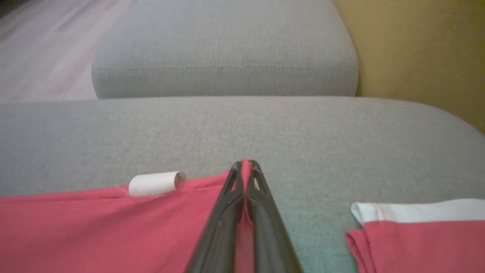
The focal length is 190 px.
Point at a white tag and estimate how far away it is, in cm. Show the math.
Pixel: (155, 183)
Edge pixels: (128, 186), (183, 181)
Size in the image = √((183 − 128)² + (186 − 181)²) = 55 px
Physical size ≈ 4.3 cm
Depth = focal length × physical size / size in the image = 190 × 4.3 / 55 = 14.9 cm
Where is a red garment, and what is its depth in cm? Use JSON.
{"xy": [98, 230], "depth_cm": 13.1}
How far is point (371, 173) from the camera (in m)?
0.167
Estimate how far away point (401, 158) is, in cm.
17.7
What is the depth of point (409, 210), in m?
0.134
